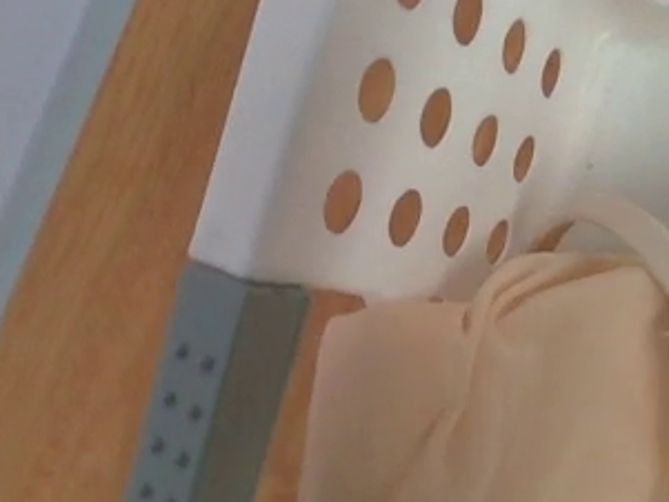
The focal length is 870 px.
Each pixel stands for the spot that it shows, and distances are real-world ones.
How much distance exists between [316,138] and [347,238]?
14mm

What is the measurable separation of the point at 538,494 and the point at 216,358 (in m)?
0.056

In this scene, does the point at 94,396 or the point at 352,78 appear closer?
the point at 352,78

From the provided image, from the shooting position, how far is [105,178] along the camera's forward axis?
235mm

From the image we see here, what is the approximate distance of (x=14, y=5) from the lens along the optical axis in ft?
0.792

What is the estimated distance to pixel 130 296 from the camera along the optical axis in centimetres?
22.8

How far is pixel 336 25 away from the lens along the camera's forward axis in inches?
3.90

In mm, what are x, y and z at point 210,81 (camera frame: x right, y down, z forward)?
(-31, -42, 218)

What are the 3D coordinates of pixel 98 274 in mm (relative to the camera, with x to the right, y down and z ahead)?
(-64, 6, 234)

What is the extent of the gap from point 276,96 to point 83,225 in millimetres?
153

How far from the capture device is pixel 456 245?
0.433ft

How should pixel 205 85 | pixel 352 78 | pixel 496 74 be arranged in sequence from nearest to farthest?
1. pixel 352 78
2. pixel 496 74
3. pixel 205 85

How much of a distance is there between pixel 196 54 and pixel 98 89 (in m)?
0.035

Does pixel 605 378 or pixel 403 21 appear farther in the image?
pixel 605 378

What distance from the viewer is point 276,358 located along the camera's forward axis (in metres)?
0.107

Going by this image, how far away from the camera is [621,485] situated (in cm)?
12.9

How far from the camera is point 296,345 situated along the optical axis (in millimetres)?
108

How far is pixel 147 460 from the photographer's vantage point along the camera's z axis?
0.107 m

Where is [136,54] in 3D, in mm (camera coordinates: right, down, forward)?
(-53, -52, 232)

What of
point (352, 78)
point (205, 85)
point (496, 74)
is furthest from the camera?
point (205, 85)

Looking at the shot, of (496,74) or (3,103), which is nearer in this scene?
(496,74)

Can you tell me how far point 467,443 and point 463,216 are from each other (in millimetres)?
35

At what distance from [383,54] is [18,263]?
192 millimetres
